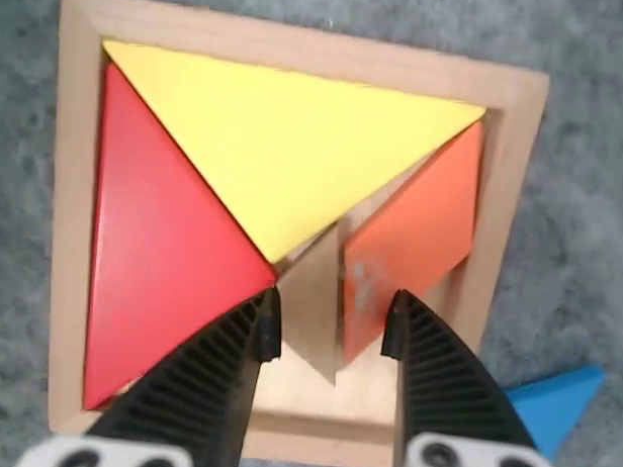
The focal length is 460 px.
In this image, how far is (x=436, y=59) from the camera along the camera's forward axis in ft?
0.397

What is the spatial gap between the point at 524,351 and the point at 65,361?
0.144 m

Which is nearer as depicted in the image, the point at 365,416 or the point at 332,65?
the point at 332,65

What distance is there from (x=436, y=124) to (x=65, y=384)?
5.26 inches

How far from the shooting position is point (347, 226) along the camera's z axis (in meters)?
0.133

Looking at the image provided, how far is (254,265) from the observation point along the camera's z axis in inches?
5.22

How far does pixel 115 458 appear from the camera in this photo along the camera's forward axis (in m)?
0.070

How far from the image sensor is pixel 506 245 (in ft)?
0.465

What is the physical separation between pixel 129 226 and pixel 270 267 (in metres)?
0.041

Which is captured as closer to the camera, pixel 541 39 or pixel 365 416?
pixel 541 39

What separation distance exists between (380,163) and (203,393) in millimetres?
73

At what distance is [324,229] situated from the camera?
5.16 inches

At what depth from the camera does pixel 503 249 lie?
0.446 ft

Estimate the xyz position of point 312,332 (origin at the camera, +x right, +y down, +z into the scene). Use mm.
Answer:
(0, 29, 137)

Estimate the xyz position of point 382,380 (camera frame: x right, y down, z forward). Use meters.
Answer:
(0.023, 0.047, 0.149)

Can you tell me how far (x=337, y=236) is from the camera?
13.1 cm

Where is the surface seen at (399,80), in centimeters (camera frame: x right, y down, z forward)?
(2.3, -4.0, 12.1)

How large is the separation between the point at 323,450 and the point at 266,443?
0.060 feet

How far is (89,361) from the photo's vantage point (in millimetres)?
139

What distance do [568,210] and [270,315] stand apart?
0.312 feet

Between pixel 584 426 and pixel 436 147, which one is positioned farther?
pixel 584 426
